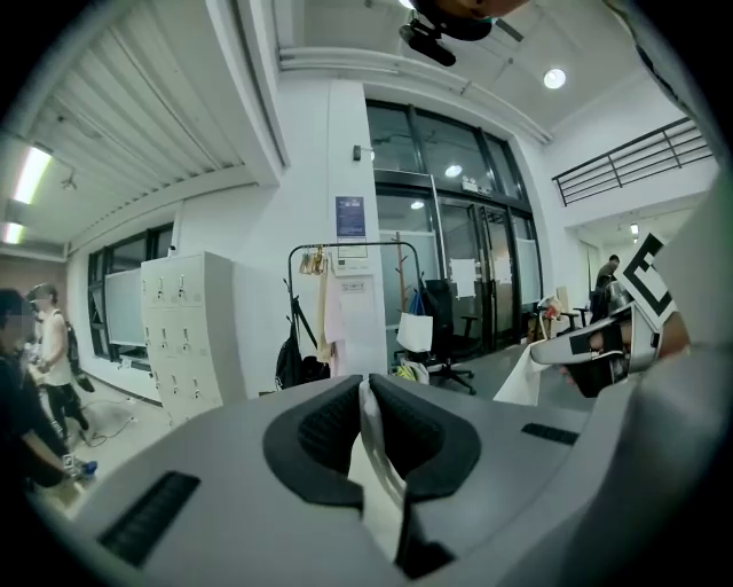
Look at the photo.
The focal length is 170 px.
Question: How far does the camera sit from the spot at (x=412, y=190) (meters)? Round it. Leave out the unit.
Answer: 2.3

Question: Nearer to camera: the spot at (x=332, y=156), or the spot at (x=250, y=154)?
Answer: spot at (x=250, y=154)

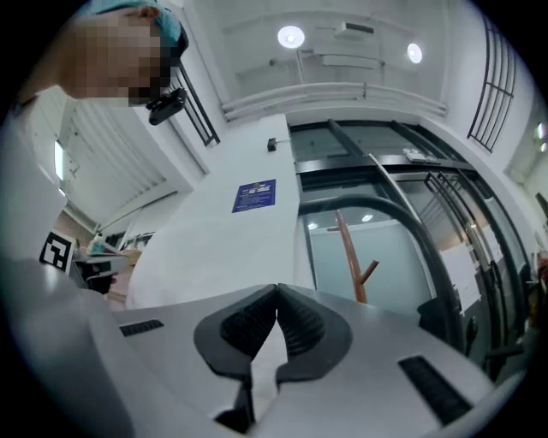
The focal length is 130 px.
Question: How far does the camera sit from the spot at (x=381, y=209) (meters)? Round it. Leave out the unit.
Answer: 0.2

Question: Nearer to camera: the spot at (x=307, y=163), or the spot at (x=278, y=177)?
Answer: spot at (x=278, y=177)

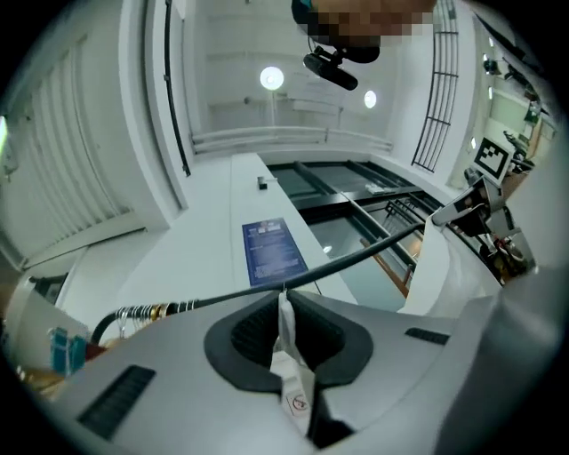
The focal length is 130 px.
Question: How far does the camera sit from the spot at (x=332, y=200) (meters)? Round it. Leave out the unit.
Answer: 1.7

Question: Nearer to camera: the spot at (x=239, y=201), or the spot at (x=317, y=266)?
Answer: spot at (x=317, y=266)

